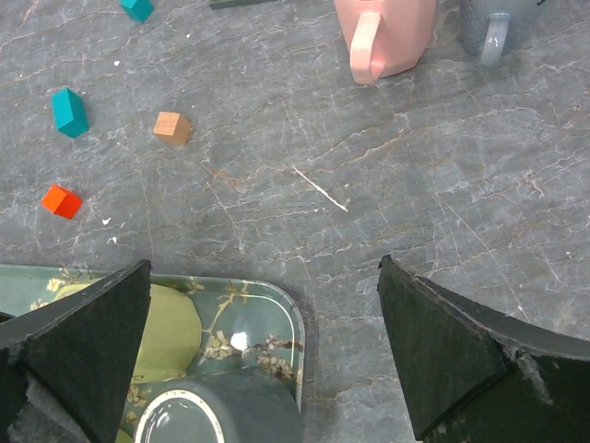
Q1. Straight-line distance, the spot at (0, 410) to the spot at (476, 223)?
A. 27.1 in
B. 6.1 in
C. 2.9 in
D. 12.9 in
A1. D

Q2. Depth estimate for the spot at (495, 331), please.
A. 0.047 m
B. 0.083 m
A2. B

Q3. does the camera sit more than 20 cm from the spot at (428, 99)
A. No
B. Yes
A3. B

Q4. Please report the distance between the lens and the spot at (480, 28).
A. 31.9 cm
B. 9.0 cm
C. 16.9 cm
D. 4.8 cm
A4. A

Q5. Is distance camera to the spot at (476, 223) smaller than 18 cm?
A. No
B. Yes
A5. A

